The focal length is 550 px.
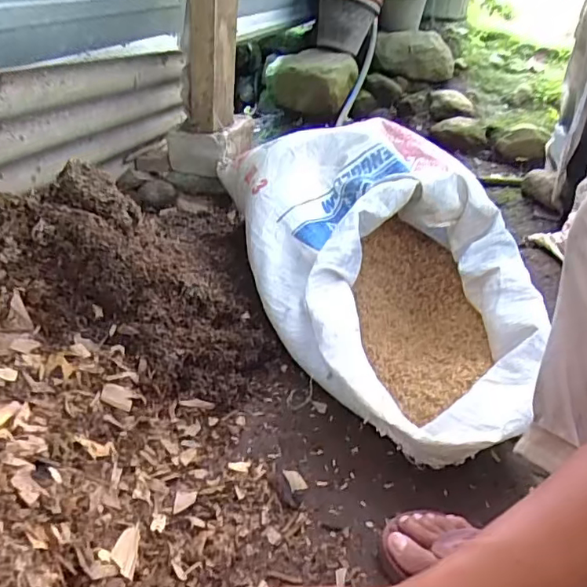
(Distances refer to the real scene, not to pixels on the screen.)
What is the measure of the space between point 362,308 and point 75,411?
0.455 m

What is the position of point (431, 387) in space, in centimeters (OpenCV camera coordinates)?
(18.9, 12.9, 74.9)

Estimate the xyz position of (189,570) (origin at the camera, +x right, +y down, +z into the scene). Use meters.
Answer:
(-0.103, 0.275, 0.542)

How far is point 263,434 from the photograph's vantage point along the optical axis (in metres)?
0.711

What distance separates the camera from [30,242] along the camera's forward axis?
70.4 cm

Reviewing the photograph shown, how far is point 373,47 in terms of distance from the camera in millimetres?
2426

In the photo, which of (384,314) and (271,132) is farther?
(271,132)

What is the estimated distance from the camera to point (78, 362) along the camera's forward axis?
2.086 ft

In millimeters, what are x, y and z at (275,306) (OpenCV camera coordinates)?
(-27, 20, 831)

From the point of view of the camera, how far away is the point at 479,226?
840mm

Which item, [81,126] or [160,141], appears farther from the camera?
[160,141]

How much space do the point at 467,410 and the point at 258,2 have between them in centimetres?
171.2

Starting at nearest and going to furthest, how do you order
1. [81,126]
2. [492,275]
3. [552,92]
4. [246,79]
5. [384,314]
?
[492,275] < [384,314] < [81,126] < [552,92] < [246,79]

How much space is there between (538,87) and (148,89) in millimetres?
1770

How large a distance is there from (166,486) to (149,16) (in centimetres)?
100.6

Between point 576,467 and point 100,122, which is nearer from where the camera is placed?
point 576,467

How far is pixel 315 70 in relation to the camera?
215.2cm

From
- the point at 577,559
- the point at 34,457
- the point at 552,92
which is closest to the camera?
the point at 577,559

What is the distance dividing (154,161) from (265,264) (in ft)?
1.917

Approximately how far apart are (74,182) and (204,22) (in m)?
0.590

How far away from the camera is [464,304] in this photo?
913 mm

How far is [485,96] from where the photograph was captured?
223.7cm

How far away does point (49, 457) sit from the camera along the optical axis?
537 mm
